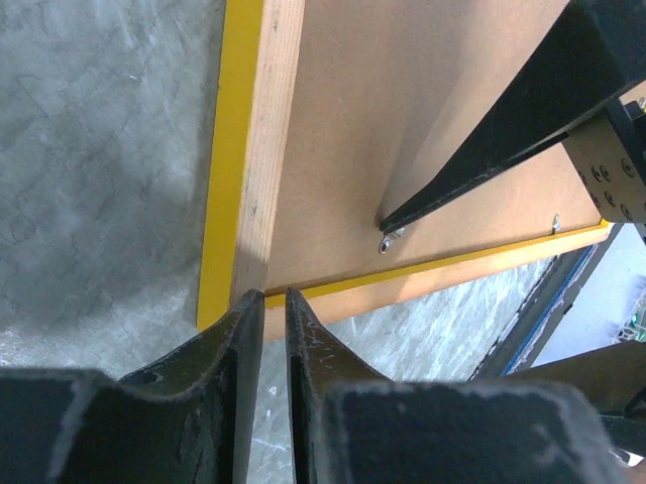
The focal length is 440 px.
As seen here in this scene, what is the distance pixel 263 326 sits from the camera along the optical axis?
167 millimetres

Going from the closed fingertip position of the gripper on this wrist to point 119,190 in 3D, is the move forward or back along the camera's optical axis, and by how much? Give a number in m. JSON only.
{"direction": "back", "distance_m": 0.023}

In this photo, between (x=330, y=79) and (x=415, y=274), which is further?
(x=415, y=274)

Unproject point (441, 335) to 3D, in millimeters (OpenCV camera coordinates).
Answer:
(84, 66, 316)

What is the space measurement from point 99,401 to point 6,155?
0.098m

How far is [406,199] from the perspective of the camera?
20.8 centimetres

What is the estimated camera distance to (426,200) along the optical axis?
171 mm

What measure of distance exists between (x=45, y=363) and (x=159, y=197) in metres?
0.062

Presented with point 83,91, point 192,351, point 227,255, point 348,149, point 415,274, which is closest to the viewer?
point 192,351

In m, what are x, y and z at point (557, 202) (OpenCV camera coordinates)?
(0.178, -0.030, 0.345)

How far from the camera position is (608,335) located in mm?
772

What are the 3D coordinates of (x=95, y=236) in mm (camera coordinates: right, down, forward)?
(-68, -2, 125)

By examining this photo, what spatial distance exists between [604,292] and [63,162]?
2.234 ft

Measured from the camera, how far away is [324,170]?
167mm

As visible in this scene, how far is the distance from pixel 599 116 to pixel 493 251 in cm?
15.1

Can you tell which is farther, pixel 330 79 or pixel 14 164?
pixel 330 79

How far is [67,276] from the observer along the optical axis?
0.123 metres

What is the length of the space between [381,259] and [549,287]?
0.998 feet

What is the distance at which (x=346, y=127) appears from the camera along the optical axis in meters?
0.167

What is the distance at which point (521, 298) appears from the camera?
40.6 cm

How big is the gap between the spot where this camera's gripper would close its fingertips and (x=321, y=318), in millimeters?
40

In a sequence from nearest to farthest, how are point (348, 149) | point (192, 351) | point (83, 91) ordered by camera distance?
point (192, 351), point (83, 91), point (348, 149)

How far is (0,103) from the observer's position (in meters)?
0.098

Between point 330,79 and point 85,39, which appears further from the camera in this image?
point 330,79

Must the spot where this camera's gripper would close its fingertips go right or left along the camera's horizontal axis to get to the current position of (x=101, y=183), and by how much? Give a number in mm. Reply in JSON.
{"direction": "left", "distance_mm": 46}

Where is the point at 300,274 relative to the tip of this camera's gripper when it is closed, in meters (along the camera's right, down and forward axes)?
(0.009, -0.005, 0.028)

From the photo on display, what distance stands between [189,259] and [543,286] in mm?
383
